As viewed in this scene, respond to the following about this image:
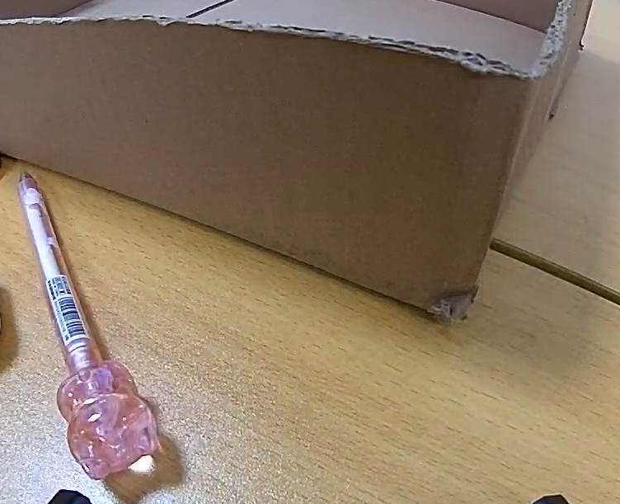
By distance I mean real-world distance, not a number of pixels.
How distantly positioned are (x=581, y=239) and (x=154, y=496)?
0.19m

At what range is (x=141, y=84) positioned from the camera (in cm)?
14.6

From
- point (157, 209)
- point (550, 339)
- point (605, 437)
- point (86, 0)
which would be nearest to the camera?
point (605, 437)

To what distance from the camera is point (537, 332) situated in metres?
0.16

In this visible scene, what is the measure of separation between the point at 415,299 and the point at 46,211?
0.15 metres

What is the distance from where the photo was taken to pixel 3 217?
0.640 ft

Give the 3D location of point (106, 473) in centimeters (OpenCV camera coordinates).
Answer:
(-5.2, 5.4, 11.3)

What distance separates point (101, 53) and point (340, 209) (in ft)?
0.30

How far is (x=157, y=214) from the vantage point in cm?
19.4

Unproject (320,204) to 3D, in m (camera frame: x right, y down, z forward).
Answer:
(0.003, -0.014, 0.146)

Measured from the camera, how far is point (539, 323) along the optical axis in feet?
0.52

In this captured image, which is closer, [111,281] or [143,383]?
[143,383]

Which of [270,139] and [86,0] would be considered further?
[86,0]

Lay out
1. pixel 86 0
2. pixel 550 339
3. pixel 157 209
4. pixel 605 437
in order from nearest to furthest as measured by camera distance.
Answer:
pixel 605 437, pixel 550 339, pixel 157 209, pixel 86 0

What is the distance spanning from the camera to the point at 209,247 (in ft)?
0.59

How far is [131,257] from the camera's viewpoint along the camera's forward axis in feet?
0.58

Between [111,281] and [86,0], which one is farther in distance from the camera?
[86,0]

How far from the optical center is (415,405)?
136 millimetres

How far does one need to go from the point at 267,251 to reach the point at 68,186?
0.337 ft

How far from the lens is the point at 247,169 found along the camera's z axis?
0.15 m

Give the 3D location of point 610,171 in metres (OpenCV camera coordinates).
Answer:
(0.157, -0.049, 0.233)

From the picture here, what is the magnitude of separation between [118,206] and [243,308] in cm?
7.8

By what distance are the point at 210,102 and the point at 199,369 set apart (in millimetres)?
77
